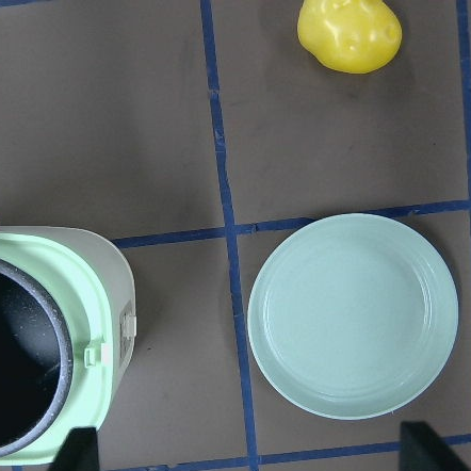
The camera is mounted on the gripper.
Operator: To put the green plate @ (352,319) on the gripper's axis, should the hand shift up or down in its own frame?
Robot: down
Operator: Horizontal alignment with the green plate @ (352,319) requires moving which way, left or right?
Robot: right
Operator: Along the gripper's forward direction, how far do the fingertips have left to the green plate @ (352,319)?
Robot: about 32.3 centimeters
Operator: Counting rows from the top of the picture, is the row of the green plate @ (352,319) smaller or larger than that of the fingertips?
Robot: smaller
